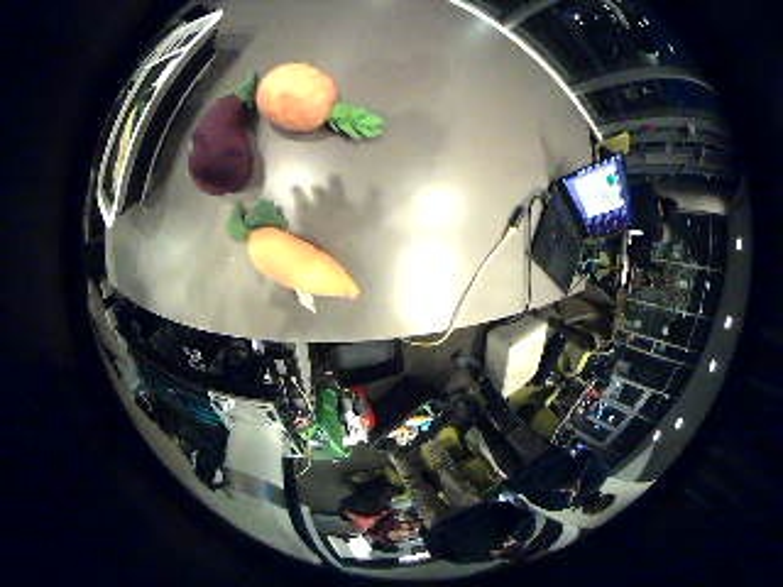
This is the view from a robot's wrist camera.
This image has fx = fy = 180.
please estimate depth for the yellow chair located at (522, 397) Roughly 1.721 meters
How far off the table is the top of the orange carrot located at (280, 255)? Roughly 0.062 meters
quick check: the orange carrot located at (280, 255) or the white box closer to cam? The orange carrot
